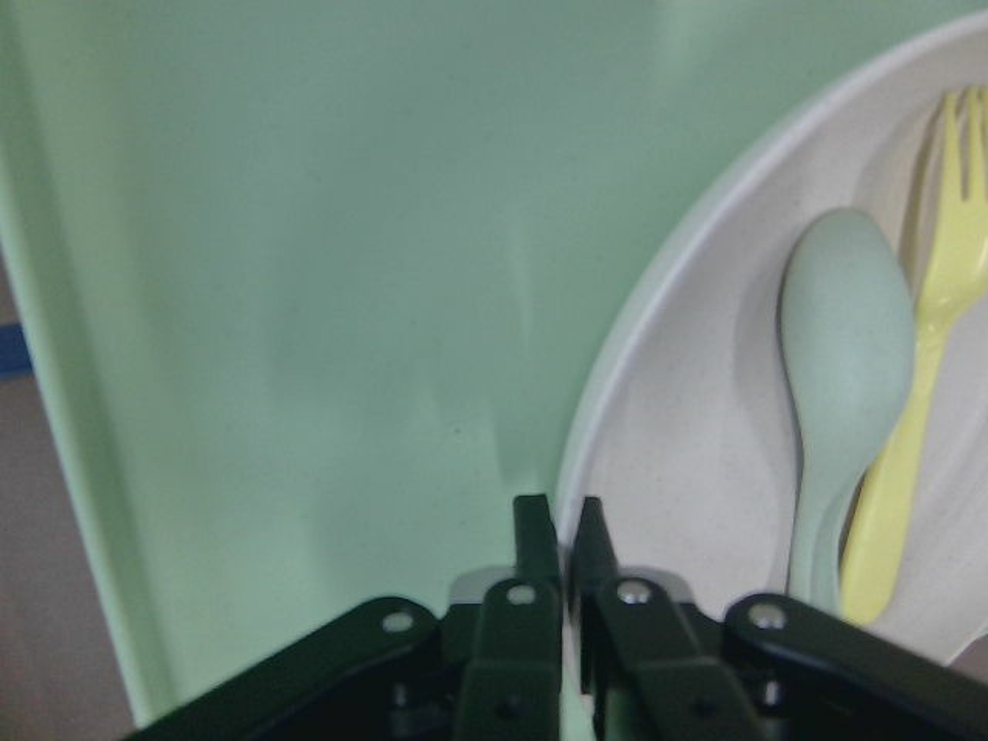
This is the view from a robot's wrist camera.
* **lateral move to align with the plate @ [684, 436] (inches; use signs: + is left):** -1.3
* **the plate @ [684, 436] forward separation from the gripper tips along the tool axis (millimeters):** 26
